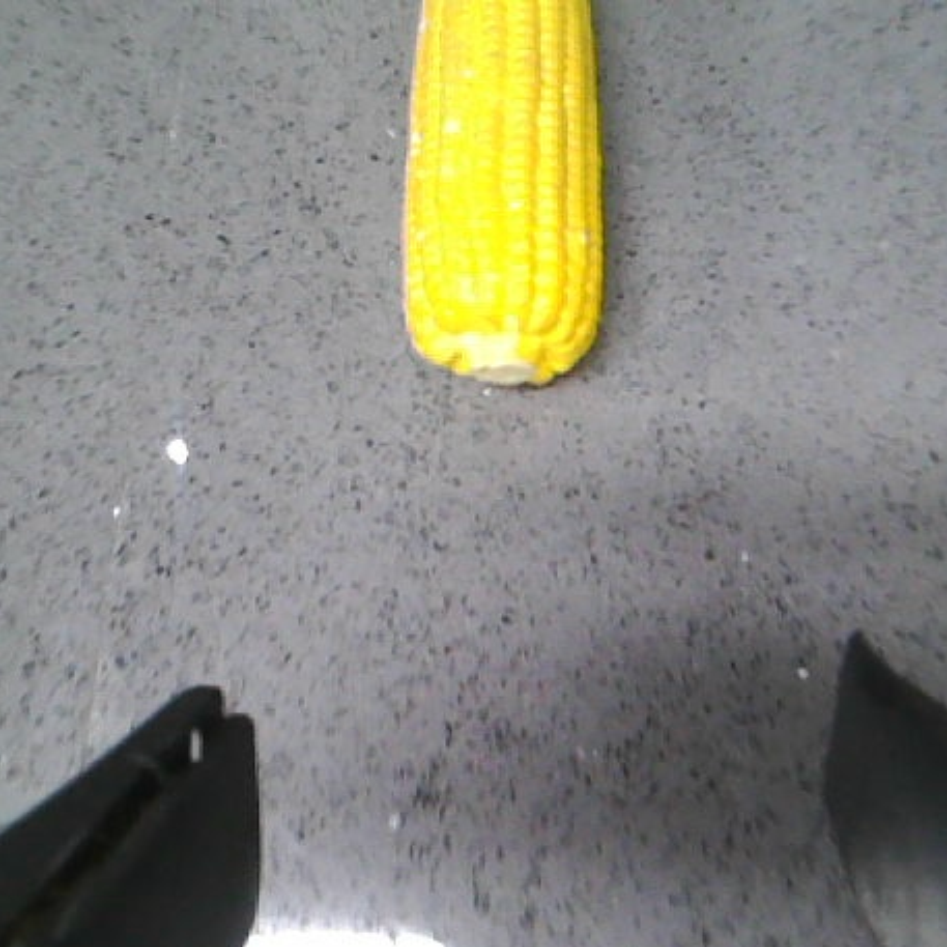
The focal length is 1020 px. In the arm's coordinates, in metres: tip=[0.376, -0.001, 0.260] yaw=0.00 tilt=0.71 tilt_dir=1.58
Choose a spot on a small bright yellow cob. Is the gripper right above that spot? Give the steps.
Small bright yellow cob: at (504, 185)
Going straight down, the gripper lands at: (543, 807)
Offset right in the picture ≈ -0.007 m
Offset up in the picture ≈ 0.143 m
Picture right, in the arm's axes = (cos(yaw), sin(yaw)) = (cos(0.00), sin(0.00)) = (1.000, 0.000)
Picture up, in the arm's axes = (-sin(yaw), cos(yaw)) = (0.000, 1.000)
Move = offset right × picture right + offset up × picture up = -0.007 × (1.000, 0.000) + 0.143 × (0.000, 1.000) = (-0.007, 0.143) m
Target = tip + move = (0.376, -0.001) + (-0.007, 0.143) = (0.369, 0.142) m
Distance to move = √((-0.007)² + 0.143²) = 0.143 m
Lined up (within 0.02 m)? 0.143 ≥ 0.02, so no
